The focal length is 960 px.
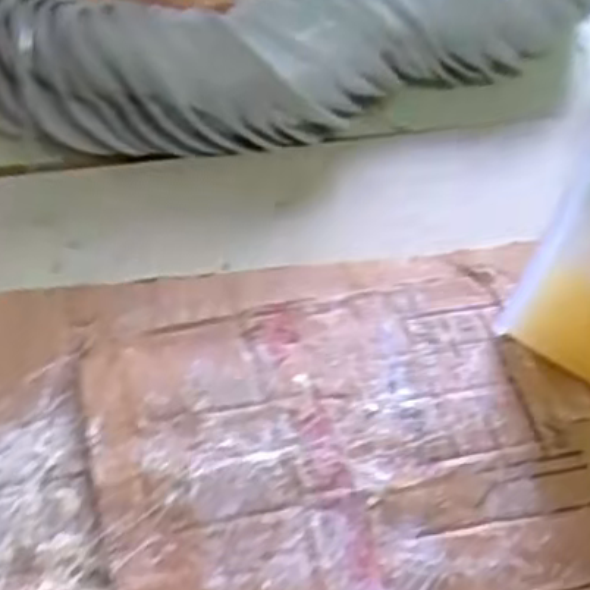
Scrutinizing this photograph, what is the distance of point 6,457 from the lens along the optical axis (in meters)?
0.651

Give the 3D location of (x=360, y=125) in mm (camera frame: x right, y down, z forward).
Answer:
(59, -155, 915)

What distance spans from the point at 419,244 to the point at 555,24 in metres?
0.363

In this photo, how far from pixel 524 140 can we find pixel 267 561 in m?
0.479

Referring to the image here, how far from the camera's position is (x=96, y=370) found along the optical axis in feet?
2.250

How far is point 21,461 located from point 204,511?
134 millimetres

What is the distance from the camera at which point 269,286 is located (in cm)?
74.8

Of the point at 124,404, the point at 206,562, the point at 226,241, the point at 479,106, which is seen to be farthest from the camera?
the point at 479,106

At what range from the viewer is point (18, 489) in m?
0.638

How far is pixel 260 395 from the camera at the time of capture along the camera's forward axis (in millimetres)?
680

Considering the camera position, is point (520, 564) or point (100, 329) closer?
point (520, 564)

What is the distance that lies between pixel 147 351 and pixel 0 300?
122 mm

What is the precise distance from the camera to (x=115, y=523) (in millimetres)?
622

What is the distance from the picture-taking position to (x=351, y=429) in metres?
0.673

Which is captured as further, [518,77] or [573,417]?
[518,77]

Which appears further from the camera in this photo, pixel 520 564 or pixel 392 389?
pixel 392 389

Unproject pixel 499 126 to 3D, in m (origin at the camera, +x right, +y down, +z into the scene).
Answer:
(0.197, -0.162, 0.974)

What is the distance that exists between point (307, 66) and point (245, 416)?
35.2 cm

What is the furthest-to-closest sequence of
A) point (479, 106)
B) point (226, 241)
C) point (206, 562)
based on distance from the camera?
point (479, 106) > point (226, 241) > point (206, 562)

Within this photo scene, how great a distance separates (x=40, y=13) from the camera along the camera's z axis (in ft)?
2.973

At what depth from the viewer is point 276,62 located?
0.863 meters

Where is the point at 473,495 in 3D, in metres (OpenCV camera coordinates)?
(0.119, 0.135, 0.650)

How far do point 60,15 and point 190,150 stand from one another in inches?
7.10
